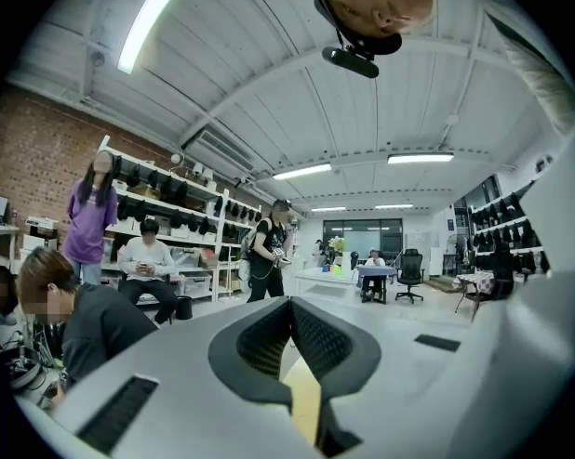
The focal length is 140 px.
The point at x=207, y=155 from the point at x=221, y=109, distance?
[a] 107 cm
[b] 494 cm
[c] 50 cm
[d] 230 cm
a
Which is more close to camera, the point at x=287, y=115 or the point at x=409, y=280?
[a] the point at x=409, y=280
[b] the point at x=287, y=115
b
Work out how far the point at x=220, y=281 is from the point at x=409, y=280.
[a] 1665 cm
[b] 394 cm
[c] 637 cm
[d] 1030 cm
b
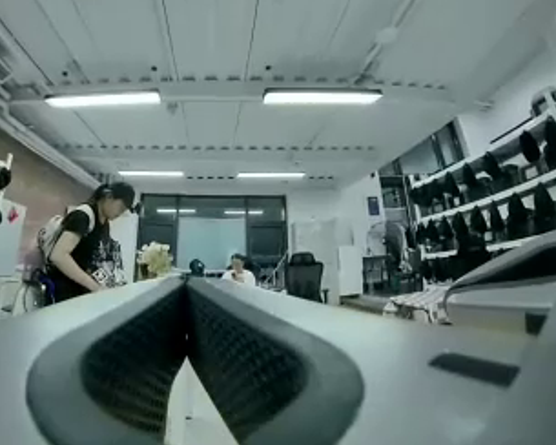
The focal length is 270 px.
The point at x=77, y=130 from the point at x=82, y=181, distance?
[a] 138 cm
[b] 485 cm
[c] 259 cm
a
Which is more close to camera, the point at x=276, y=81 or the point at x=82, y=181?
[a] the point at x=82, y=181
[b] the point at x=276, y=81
b
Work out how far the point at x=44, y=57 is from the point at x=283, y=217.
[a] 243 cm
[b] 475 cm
b
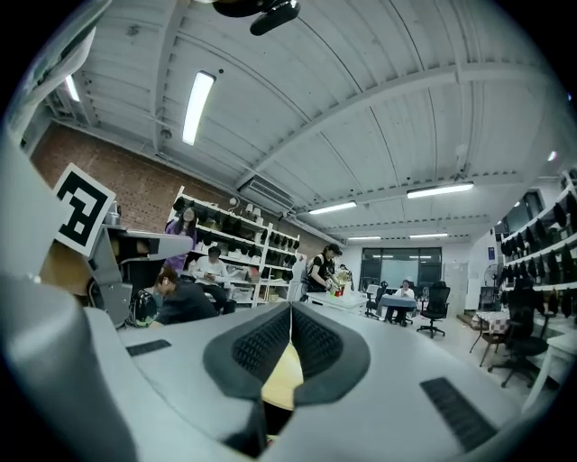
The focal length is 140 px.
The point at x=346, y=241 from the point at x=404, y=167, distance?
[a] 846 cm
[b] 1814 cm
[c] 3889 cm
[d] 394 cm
d
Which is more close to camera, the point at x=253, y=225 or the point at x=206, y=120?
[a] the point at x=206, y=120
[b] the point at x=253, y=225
a
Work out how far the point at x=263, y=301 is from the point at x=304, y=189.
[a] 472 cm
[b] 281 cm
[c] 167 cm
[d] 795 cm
b
